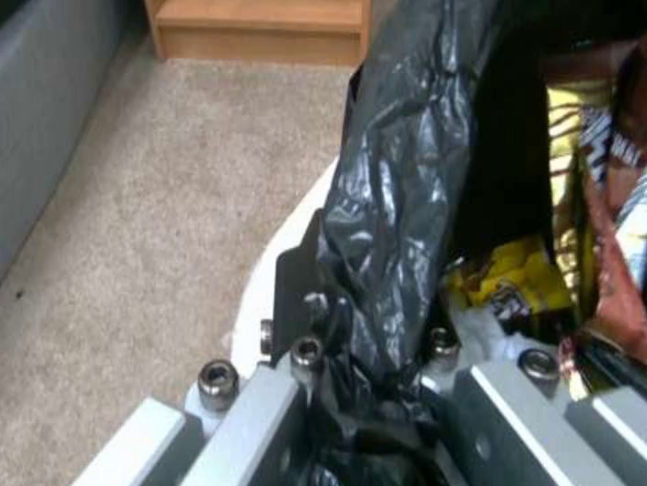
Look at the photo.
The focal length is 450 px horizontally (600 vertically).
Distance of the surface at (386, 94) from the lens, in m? About 0.12 metres.
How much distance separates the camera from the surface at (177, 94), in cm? About 76 centimetres.
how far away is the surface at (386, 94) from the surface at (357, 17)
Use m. About 0.68 metres.
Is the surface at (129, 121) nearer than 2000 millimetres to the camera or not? Yep.
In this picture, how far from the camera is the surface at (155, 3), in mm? About 760 millimetres.
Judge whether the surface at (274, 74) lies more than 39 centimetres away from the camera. Yep.
